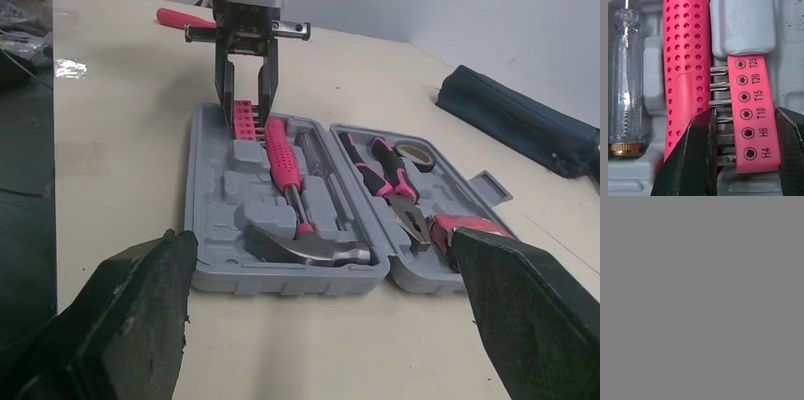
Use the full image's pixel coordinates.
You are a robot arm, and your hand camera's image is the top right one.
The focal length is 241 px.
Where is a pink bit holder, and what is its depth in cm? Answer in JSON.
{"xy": [754, 111], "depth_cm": 9.6}
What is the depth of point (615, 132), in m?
0.111
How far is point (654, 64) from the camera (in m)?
0.115
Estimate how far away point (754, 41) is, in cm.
10.0
